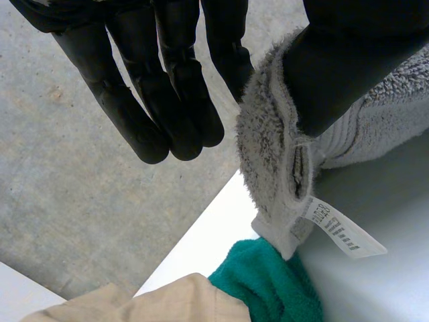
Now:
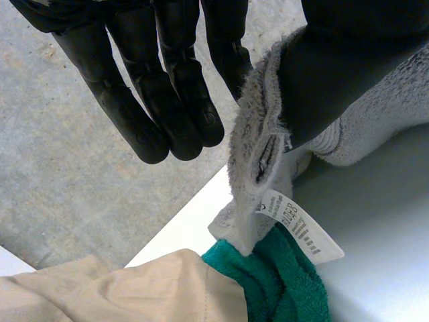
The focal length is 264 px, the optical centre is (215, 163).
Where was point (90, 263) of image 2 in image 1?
[111, 291]
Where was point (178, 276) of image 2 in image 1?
[190, 299]
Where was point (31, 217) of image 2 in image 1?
[52, 247]
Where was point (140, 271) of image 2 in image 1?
[157, 296]
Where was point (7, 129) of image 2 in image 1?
[24, 168]
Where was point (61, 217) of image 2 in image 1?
[79, 245]
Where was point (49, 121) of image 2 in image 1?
[62, 157]
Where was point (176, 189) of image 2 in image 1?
[184, 208]
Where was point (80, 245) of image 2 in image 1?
[99, 269]
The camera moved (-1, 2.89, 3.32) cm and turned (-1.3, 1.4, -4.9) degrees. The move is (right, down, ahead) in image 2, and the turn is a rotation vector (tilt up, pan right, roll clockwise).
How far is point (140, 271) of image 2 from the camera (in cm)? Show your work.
In image 1: (157, 296)
Lens distortion: small
Corrected for the turn = (157, 296) rotated by (1.3, -1.4, 4.9) degrees = (140, 284)
Parallax in y = 284 − 271 = 13 px
Pixels from centre = 284 − 163 = 121 px
Depth = (focal length × move down − pixels from centre × move ahead) / parallax = (264 × 2.89 − 121 × 3.32) / 13 = (762.96 − 401.72) / 13 = 361.24 / 13 = 27.8 cm
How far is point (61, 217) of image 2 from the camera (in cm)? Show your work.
In image 1: (79, 245)
Lens distortion: small
Corrected for the turn = (79, 245) rotated by (1.3, -1.4, 4.9) degrees = (65, 227)
Parallax in y = 227 − 217 = 10 px
Pixels from centre = 227 − 163 = 64 px
Depth = (focal length × move down − pixels from centre × move ahead) / parallax = (264 × 2.89 − 64 × 3.32) / 10 = (762.96 − 212.48) / 10 = 550.48 / 10 = 55.0 cm
